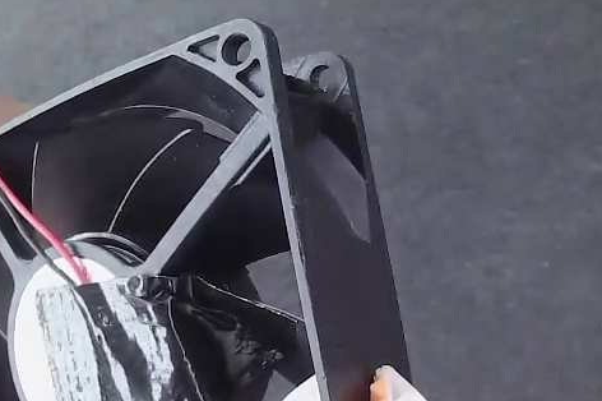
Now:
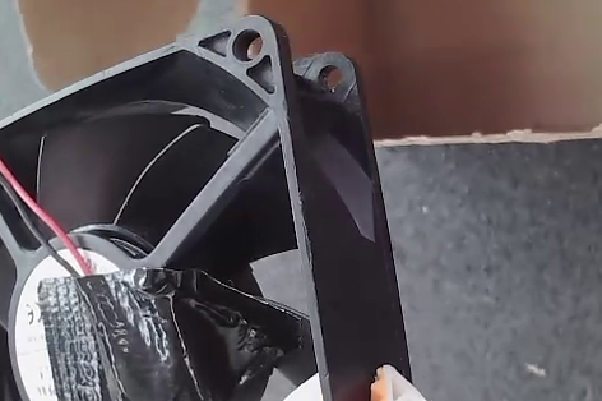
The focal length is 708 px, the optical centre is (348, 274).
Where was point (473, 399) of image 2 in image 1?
out of view
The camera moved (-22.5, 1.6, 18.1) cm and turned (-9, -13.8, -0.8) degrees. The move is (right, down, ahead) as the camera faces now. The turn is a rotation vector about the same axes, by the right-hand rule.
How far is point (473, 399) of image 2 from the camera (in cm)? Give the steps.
Match in image 1: out of view, so can't triangulate
Estimated depth ≈ 30.9 cm
